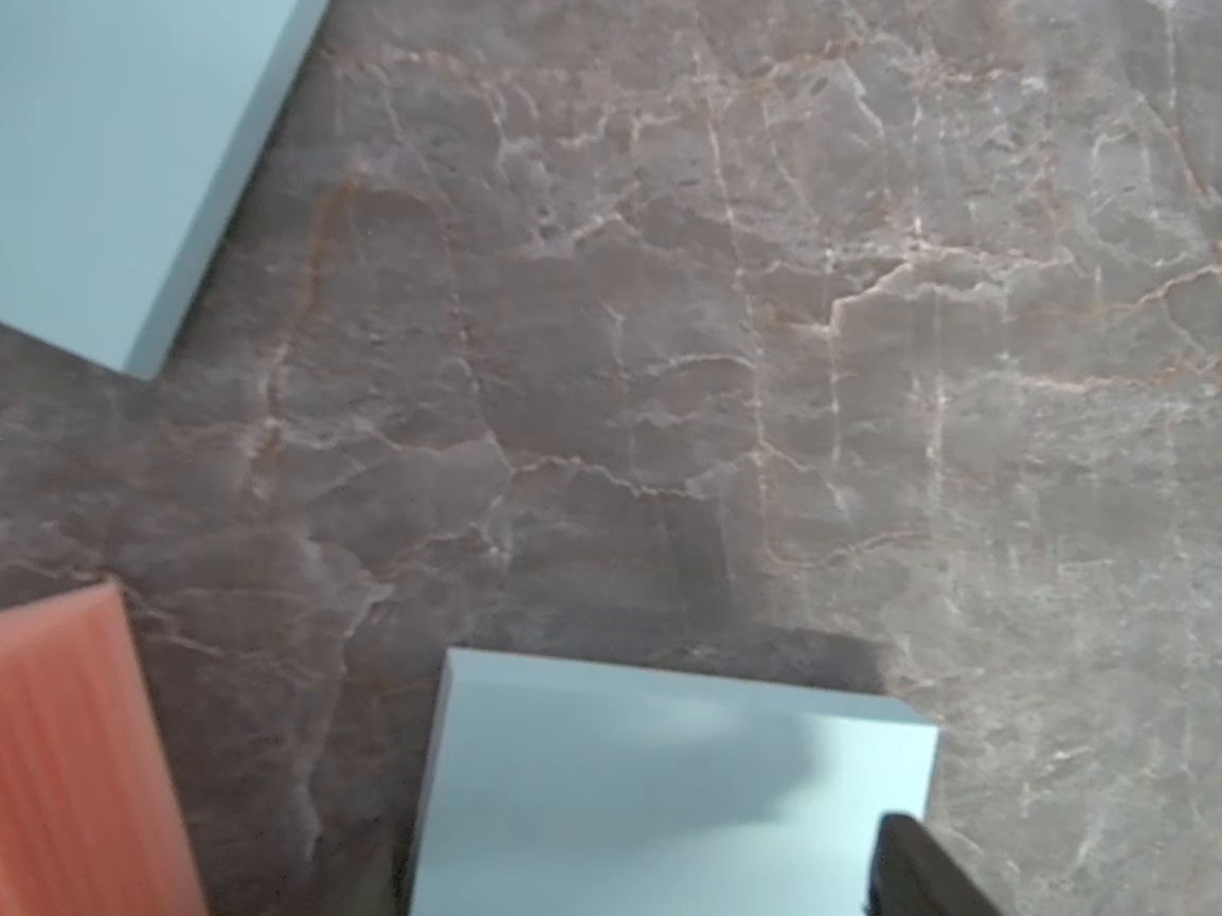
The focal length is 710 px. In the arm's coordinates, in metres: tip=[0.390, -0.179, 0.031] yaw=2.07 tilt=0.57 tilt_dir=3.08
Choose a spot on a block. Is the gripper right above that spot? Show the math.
Block: pixel (648, 813)
Where the gripper would land: (614, 850)
Gap right in the image ≈ 0.005 m
Gap up in the image ≈ 0.004 m
Image right, in the arm's axes = (cos(yaw), sin(yaw)) = (cos(2.07), sin(2.07)) = (-0.479, 0.878)
Image up, in the arm's axes = (-sin(yaw), cos(yaw)) = (-0.878, -0.479)
Move = gap right × image right + gap up × image up = 0.005 × (-0.479, 0.878) + 0.004 × (-0.878, -0.479) = (-0.006, 0.002) m
Goal = tip + move = (0.390, -0.179) + (-0.006, 0.002) = (0.384, -0.177) m
Length of the move = √((-0.006)² + 0.002²) = 0.006 m
Lined up (within 0.02 m)? 0.006 < 0.02, so yes
